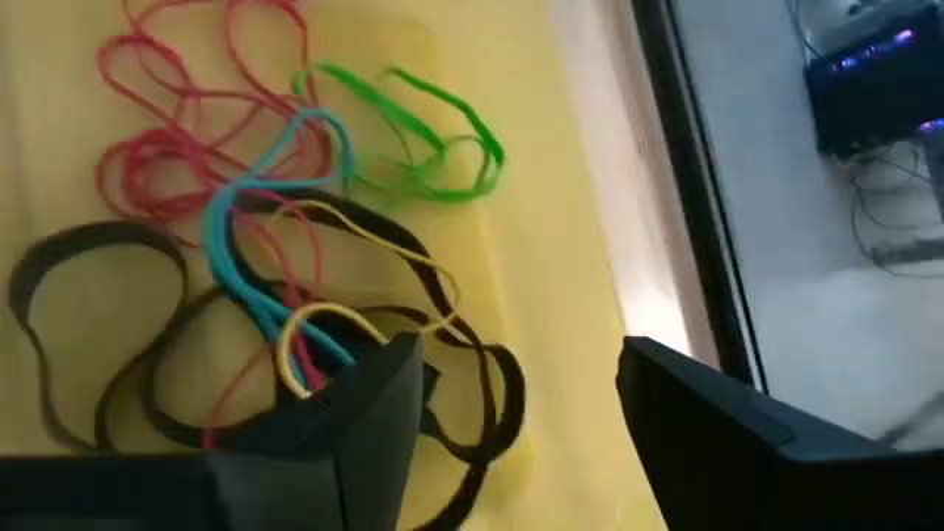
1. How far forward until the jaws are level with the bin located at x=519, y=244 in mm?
Depth-wise, along the approach, the bin located at x=519, y=244 lies in front of the fingers by 130 millimetres.
